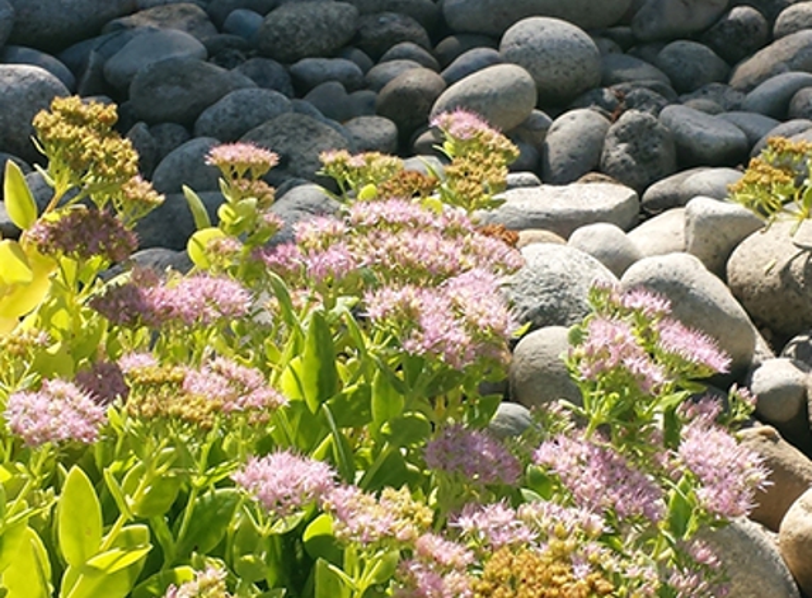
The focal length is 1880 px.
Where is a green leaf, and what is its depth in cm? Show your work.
Position in the image: (78, 519)
Opposite edges: (78, 468), (80, 566)
Apparent span = sqrt((80 - 78)^2 + (566 - 468)^2) = 98 px
Physical span: about 5.9 cm
Distance from the camera = focal length * physical span / apparent span = 1880 * 5.9 / 98 = 113.2 cm
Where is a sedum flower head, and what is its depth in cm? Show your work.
Position in the image: (82, 234)
Opposite edges: (26, 231), (136, 240)
Apparent span = sqrt((136 - 26)^2 + (240 - 231)^2) = 110 px
Physical span: about 7.7 cm
Distance from the camera = focal length * physical span / apparent span = 1880 * 7.7 / 110 = 131.6 cm
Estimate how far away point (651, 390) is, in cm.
126.7
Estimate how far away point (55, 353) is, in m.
1.305
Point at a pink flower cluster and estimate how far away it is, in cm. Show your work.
Position in the image: (54, 414)
Opposite edges: (4, 413), (105, 417)
Apparent span = sqrt((105 - 4)^2 + (417 - 413)^2) = 101 px
Physical span: about 6.1 cm
Distance from the camera = focal length * physical span / apparent span = 1880 * 6.1 / 101 = 113.5 cm
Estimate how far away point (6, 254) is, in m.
1.354
